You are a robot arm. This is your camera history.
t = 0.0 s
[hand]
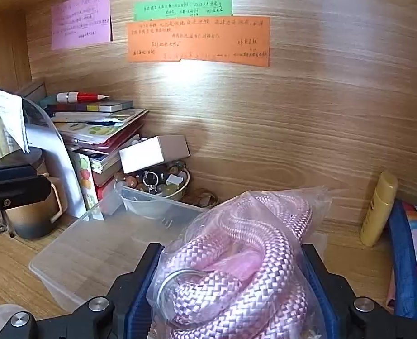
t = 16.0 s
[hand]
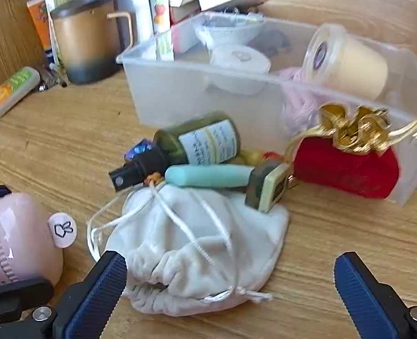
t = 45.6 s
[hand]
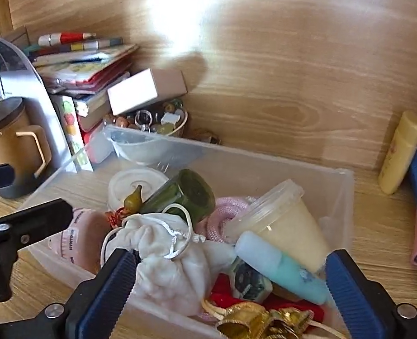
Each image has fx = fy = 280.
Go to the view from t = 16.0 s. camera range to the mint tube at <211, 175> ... 16.2 centimetres.
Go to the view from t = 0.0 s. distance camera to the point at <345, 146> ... 33.1 centimetres.
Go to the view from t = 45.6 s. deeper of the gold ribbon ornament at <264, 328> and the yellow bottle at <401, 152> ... The yellow bottle.
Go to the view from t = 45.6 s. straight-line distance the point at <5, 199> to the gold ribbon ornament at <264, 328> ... 37.8 centimetres.
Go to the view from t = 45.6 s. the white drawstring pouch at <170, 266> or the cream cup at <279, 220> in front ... The white drawstring pouch.
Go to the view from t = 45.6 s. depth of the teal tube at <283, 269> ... 16.0 centimetres.
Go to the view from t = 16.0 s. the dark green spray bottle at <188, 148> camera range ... 17.6 centimetres.
